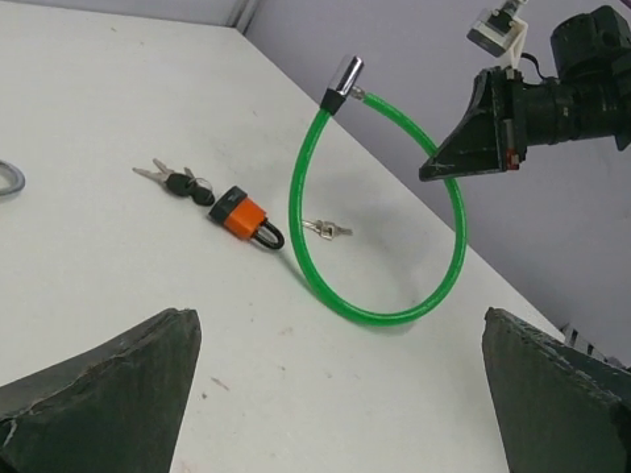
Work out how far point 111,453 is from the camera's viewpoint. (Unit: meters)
0.096 m or so.
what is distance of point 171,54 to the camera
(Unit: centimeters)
Depth: 68.0 cm.
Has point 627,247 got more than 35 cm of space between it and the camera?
Yep.
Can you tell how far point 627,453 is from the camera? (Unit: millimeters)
Around 69 mm.
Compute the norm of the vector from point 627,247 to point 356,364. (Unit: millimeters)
About 466 mm apart.
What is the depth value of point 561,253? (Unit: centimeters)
Roughly 73.0 cm from the viewpoint.
